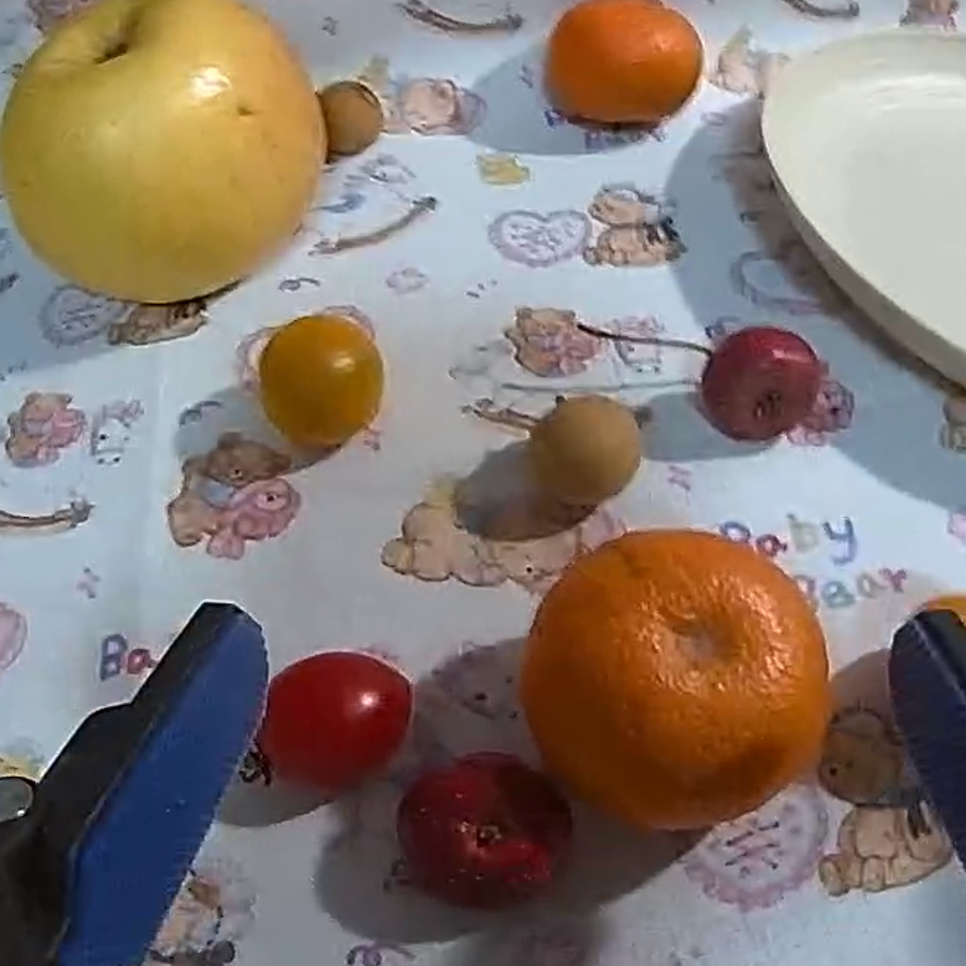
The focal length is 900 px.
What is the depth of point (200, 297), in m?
0.230
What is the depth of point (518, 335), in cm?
22.4
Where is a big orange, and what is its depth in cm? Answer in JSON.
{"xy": [677, 659], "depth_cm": 12.5}
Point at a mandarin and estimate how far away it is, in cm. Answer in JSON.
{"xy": [629, 56], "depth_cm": 26.0}
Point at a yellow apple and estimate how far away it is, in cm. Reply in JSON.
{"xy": [163, 122], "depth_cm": 18.1}
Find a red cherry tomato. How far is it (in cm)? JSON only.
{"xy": [335, 725], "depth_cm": 13.8}
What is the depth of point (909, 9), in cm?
31.9
